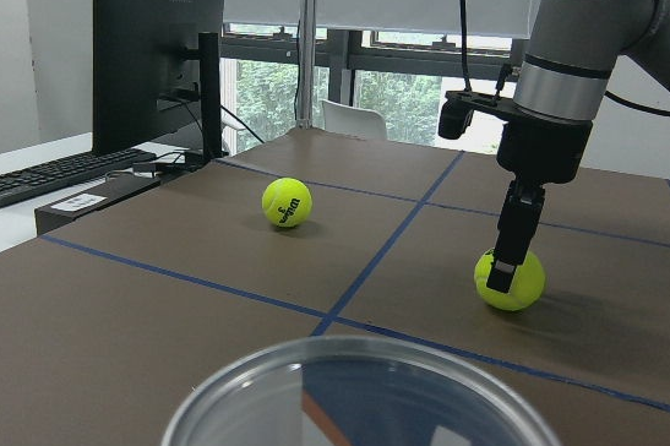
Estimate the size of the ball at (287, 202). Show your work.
Real size ≈ 6.6 cm
Endpoints: (287, 178), (287, 227)
Size in the image = 227 − 178 = 49 px
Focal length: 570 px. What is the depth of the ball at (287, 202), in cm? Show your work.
Depth = focal length × real size ÷ size in the image = 570 × 6.6 ÷ 49 = 76.8 cm
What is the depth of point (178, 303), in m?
0.579
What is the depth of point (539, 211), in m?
0.513
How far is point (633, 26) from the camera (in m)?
0.471
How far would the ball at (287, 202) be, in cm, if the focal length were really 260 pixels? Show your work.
Depth = focal length × real size ÷ size in the image = 260 × 6.6 ÷ 49 = 35.0 cm
